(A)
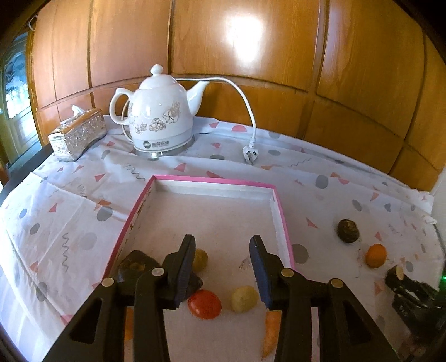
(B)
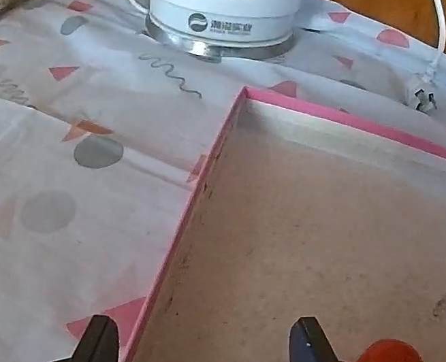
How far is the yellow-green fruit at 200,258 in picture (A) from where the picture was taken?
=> 0.166 m.
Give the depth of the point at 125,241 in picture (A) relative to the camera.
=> 0.171 m.
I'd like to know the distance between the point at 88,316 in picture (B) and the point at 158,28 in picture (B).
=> 0.302 m.
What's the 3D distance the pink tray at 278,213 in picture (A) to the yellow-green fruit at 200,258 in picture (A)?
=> 0.114 m.
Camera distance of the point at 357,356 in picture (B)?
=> 0.170 m.
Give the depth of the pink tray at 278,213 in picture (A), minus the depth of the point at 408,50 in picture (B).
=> -0.211 m.
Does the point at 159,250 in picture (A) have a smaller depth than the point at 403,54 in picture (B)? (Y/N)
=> Y.
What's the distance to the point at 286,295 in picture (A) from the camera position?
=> 0.064 m.
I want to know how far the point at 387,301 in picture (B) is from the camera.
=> 0.195 m.
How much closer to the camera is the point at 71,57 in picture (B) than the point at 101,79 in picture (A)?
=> 0.065 m.
